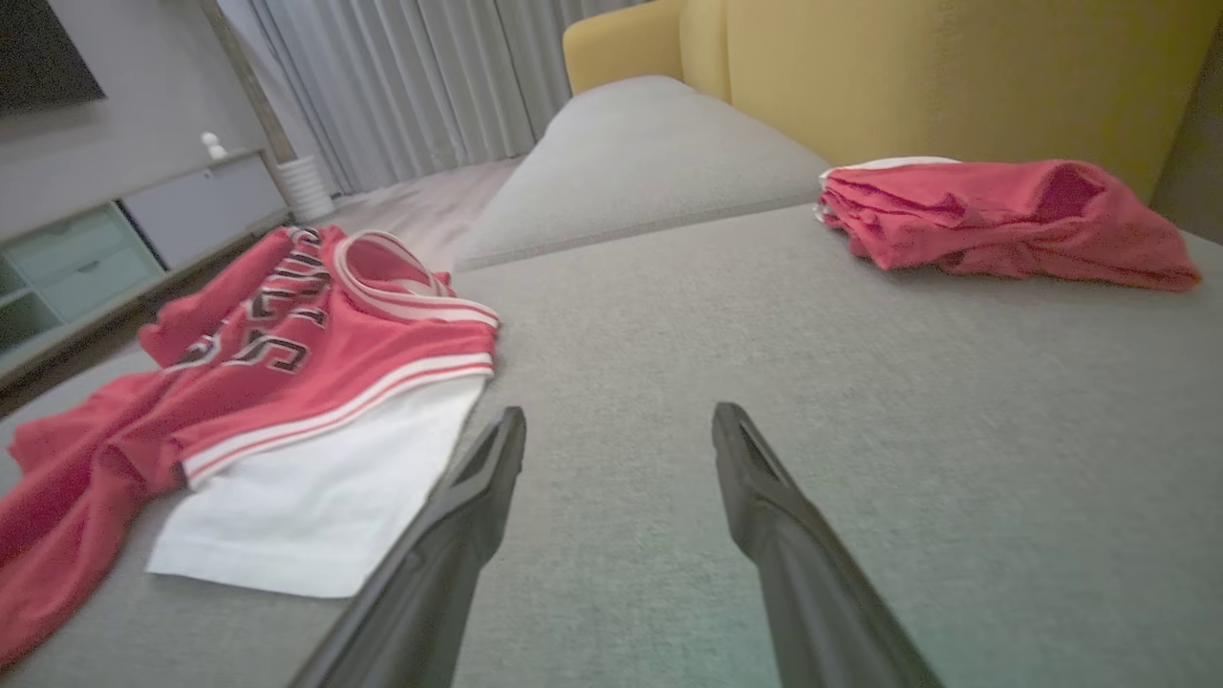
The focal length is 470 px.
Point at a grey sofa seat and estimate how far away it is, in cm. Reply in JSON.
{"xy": [652, 161], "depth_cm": 70.2}
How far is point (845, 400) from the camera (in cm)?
20.3
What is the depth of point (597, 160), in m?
0.774
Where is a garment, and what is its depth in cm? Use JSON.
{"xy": [978, 218], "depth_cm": 23.0}
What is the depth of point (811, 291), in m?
0.276
